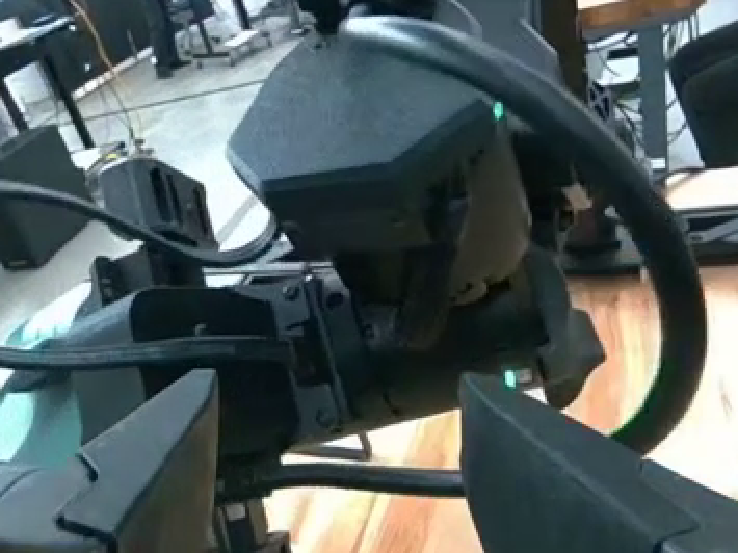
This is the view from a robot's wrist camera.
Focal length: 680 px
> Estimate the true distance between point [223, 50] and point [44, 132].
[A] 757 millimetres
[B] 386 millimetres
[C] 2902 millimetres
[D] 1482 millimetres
[C]
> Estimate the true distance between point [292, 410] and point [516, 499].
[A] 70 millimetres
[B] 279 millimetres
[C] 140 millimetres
[C]
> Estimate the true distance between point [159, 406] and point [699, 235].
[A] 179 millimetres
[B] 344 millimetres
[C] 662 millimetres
[C]
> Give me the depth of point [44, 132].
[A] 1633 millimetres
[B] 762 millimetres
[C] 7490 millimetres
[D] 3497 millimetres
[D]
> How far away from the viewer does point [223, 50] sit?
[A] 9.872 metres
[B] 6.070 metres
[B]
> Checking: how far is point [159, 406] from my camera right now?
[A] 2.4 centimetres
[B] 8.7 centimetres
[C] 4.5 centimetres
[B]
